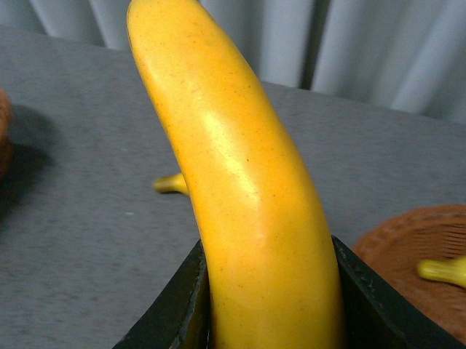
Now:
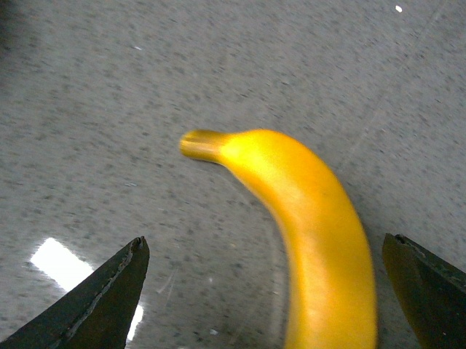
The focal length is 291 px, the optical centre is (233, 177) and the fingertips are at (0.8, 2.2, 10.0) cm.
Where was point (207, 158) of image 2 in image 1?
[169, 189]
